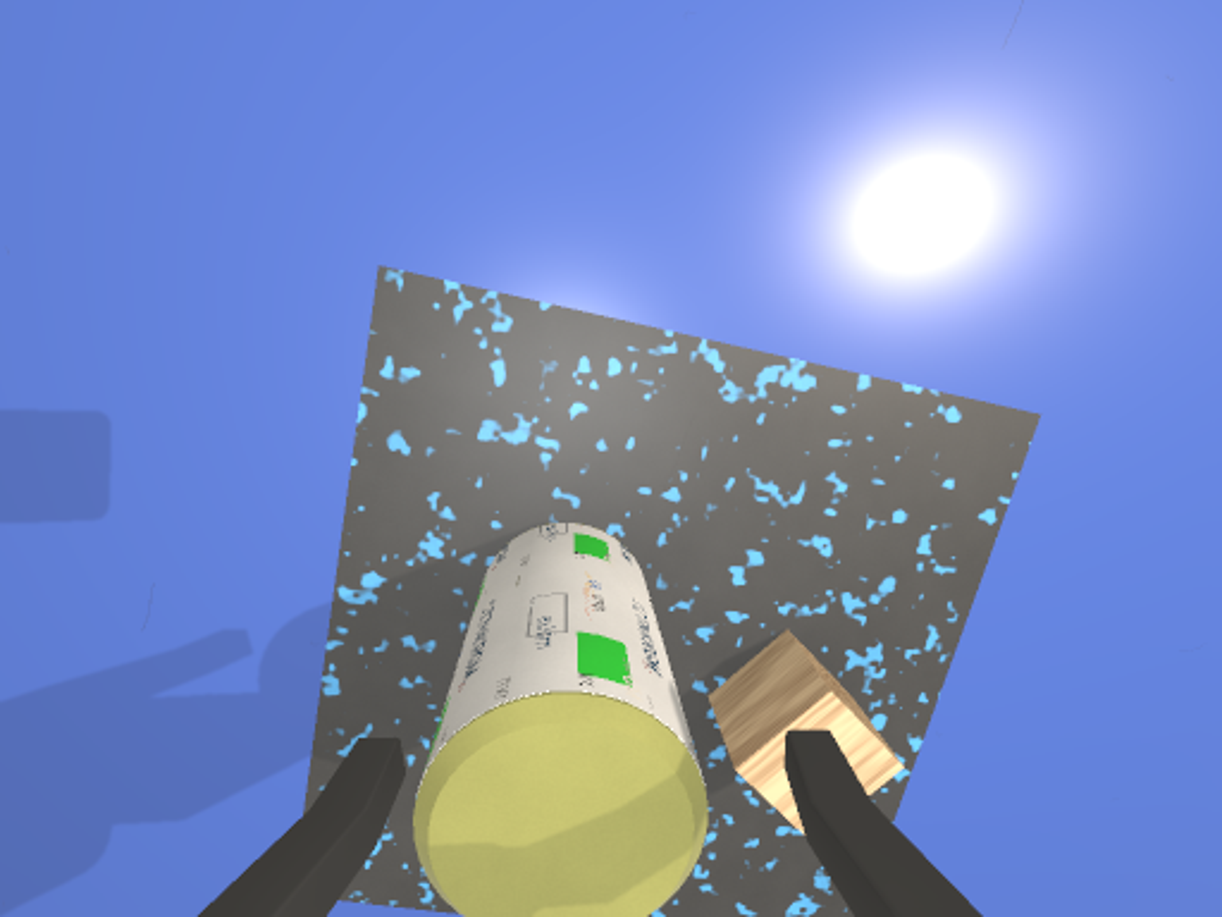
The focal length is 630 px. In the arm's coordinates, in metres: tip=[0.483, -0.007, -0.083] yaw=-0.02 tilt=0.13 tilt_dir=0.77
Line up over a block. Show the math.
Block: pixel (793, 703)
Spot straight below the gripper: (591, 739)
Gap right in the picture ≈ 0.075 m
Gap up in the picture ≈ -0.051 m (measured parallel to the ground, though from here the point appears above the landing spot)
Picture right, in the arm's axes = (cos(yaw), sin(yaw)) = (cos(-0.02), sin(-0.02)) = (1.000, -0.020)
Picture up, in the arm's axes = (-sin(yaw), cos(yaw)) = (0.020, 1.000)
Move = gap right * picture right + gap up * picture up = 0.075 * (1.000, -0.020) + (-0.051) * (0.020, 1.000) = (0.074, -0.052) m
Target = tip + move = (0.483, -0.007) + (0.074, -0.052) = (0.557, -0.059) m
Distance to move = sqrt(0.074^2 + (-0.052)^2) = 0.090 m
Lined up before the move (within 0.02 m)? 0.090 >= 0.02, so no
